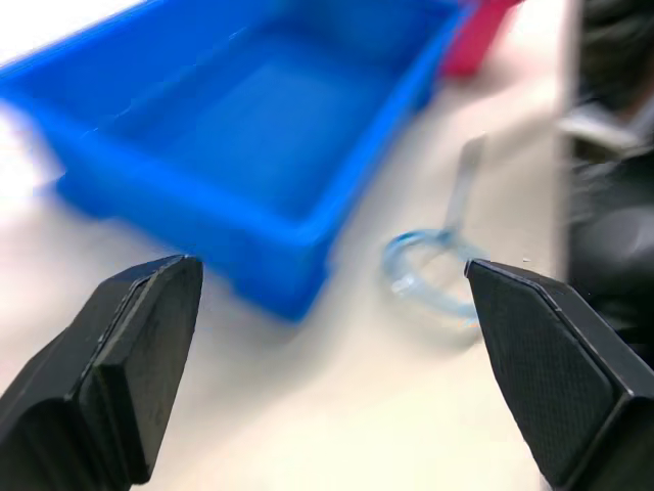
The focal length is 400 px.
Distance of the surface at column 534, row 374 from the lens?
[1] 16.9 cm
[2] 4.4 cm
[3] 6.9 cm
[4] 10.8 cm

[3]

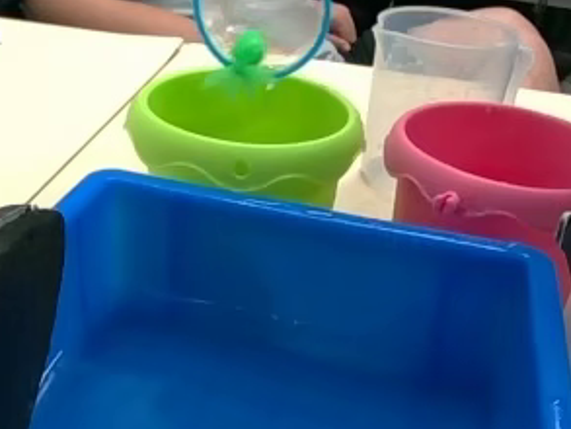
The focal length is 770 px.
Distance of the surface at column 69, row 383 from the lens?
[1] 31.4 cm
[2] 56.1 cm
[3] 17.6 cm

[1]

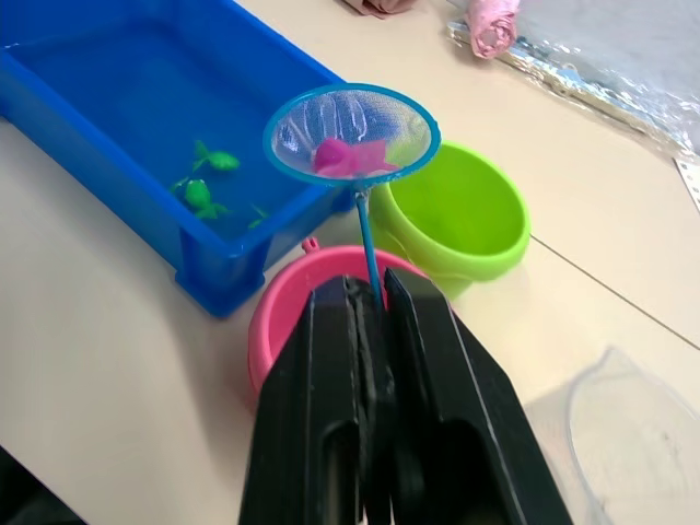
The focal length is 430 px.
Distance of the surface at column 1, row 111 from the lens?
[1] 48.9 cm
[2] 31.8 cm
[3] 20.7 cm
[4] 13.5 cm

[2]

